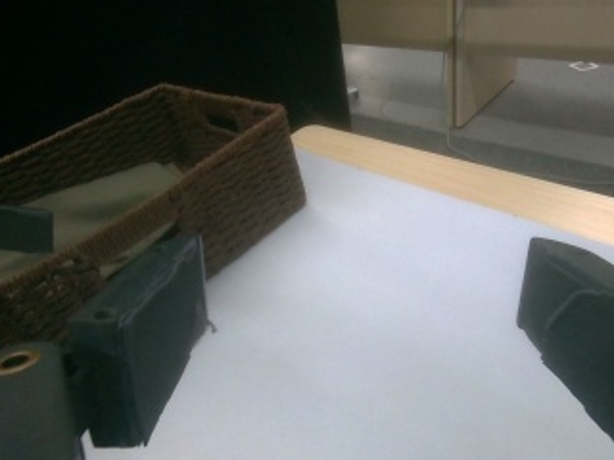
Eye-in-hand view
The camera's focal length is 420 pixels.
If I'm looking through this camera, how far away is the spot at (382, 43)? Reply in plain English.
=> Along the camera's viewing axis, the spot at (382, 43) is 190 cm out.
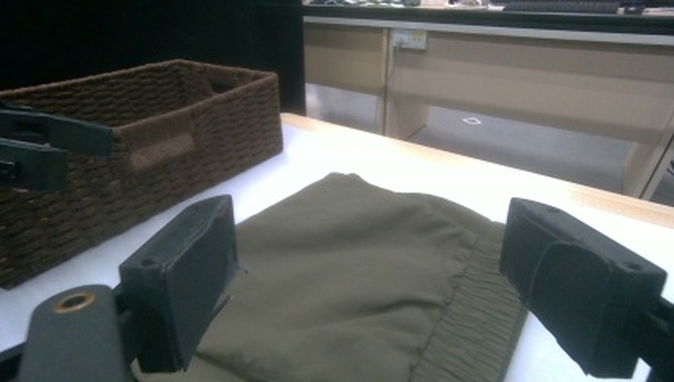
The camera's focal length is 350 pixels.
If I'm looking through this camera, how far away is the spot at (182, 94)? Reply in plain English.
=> Along the camera's viewing axis, the spot at (182, 94) is 66 cm out.
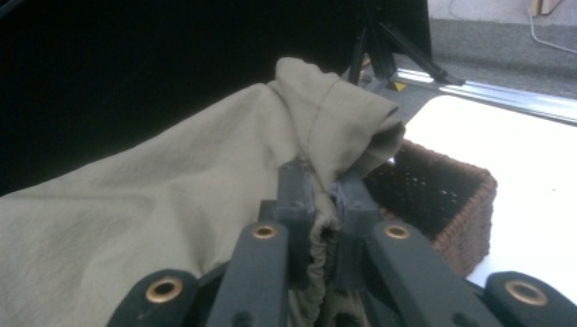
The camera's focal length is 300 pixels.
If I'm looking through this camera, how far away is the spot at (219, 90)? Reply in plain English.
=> Along the camera's viewing axis, the spot at (219, 90) is 107 cm out.
